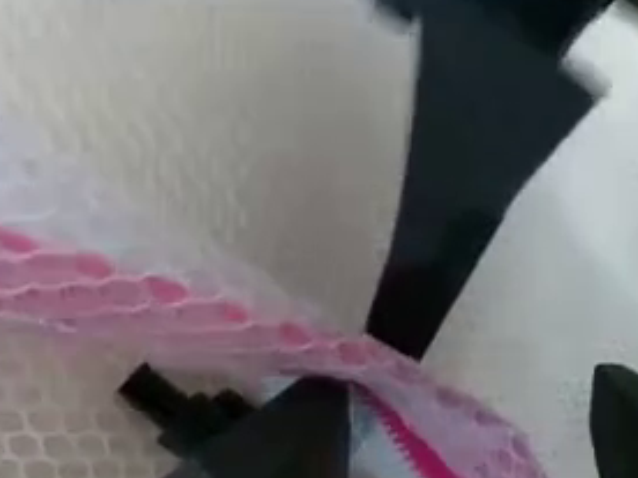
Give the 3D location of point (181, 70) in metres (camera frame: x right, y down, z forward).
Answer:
(-0.023, -0.029, 0.134)

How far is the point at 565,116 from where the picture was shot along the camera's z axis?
8.8cm

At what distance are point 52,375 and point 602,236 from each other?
0.120 metres

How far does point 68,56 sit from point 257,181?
3.6 cm

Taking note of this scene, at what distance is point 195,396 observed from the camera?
119mm

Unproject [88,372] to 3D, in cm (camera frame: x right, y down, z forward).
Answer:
(-3.5, 2.1, 11.8)

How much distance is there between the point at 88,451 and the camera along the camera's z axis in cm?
11.5

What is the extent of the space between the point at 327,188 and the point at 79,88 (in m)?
0.044

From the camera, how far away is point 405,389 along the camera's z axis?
108 mm

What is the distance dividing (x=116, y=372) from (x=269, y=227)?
0.034 m

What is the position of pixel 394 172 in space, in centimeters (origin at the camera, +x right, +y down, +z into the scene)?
(1.5, -1.3, 14.5)

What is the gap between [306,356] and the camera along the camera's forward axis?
0.107m

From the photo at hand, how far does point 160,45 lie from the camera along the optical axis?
134 mm

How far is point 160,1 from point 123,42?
0.034 ft

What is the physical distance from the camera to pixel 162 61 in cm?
13.3

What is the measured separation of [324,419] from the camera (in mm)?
85

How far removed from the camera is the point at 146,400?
4.66 inches
